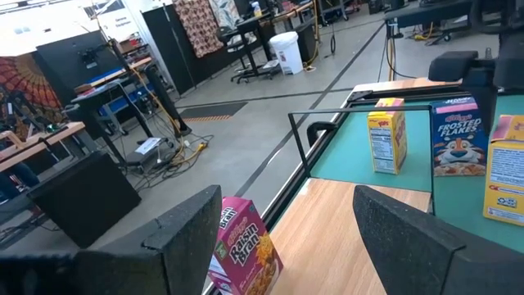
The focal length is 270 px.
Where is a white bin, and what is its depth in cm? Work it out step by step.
Pixel: (284, 43)
Edge pixels: (277, 58), (298, 49)
Size in the image = √((298 − 277)² + (58 − 49)²) = 23 px
True size ≈ 34.8 cm
Depth = focal length × true size ÷ size in the image = 270 × 34.8 ÷ 23 = 408.5 cm
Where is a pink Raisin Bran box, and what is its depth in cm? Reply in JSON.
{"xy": [246, 266], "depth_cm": 28.6}
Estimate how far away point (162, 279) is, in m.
0.06
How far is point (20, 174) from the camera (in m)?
2.55
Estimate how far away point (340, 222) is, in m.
0.38
